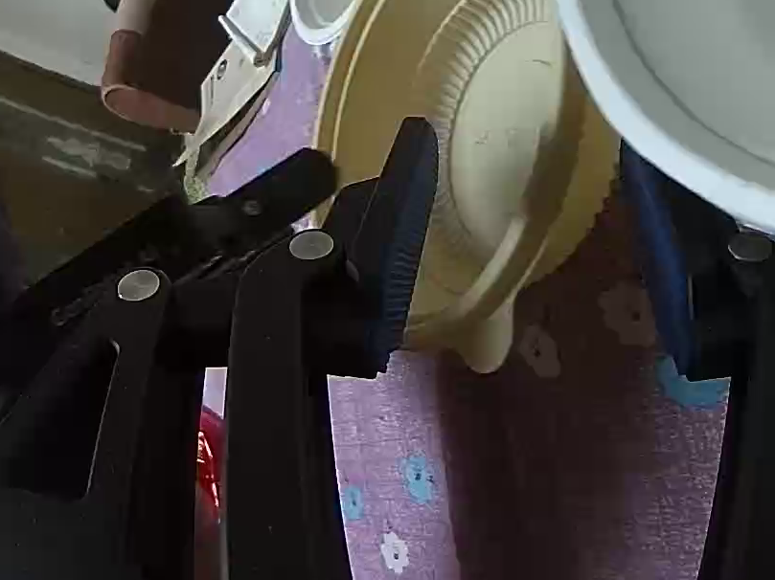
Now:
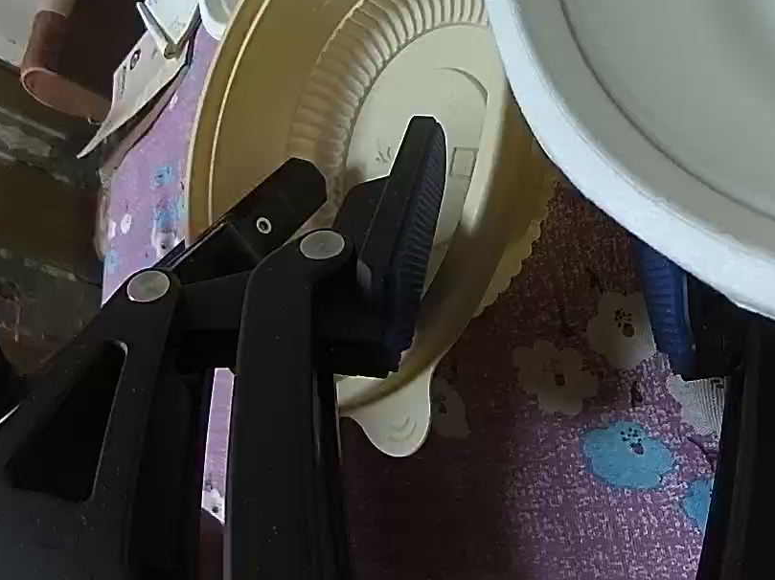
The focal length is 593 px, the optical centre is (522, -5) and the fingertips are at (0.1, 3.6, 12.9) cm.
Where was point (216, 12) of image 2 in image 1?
[310, 24]
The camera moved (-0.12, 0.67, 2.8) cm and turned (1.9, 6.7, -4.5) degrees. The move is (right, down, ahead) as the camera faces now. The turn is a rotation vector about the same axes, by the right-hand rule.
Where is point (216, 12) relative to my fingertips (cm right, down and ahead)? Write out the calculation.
Same point in image 1: (310, 24)
Lens distortion: too large to triangulate
Estimated depth ~ 25.2 cm
Right of the camera ~ -14.4 cm
Down from the camera ~ 0.8 cm
Offset = (right, down, depth) - fingertips = (-14.4, 0.8, 25.2) - (0.1, 3.6, 12.9) = (-14.5, -2.8, 12.3) cm
Between the fingers? no
